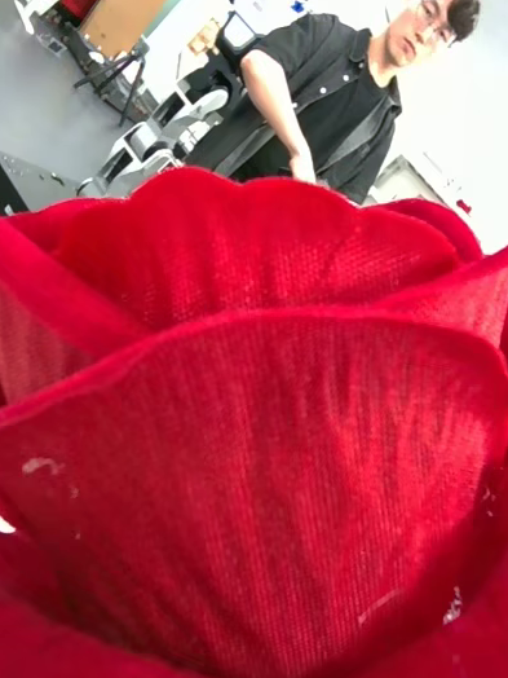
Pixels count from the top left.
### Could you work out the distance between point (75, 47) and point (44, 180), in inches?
~119.1 in

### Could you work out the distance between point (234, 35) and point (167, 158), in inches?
~21.4 in

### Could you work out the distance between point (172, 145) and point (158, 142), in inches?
~2.4 in

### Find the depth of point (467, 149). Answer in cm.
459.6 cm or so.

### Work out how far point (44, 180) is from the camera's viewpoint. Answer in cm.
Somewhere near 220.3 cm.

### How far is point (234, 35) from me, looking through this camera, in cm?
Approximately 190.4 cm.

